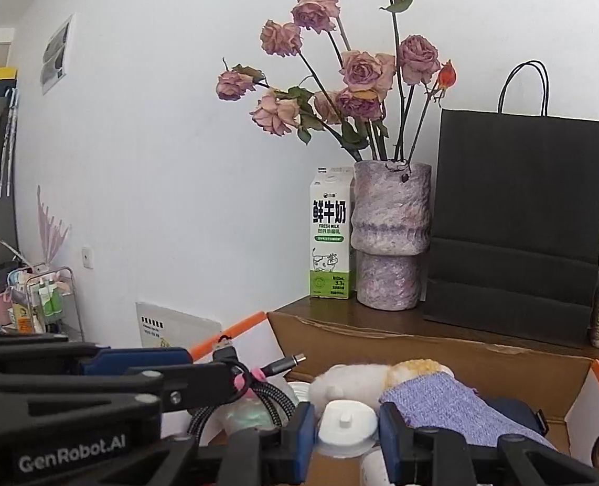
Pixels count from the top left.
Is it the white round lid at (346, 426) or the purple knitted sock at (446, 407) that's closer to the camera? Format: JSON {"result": "white round lid"}
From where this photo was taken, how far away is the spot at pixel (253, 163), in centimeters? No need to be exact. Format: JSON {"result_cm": 89}
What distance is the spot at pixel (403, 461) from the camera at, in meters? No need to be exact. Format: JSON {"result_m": 0.08}
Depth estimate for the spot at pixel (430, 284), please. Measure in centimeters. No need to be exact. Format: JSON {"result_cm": 56}
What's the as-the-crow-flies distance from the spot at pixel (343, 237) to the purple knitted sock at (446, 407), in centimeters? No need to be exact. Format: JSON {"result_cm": 47}
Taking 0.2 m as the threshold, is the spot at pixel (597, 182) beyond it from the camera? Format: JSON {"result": true}
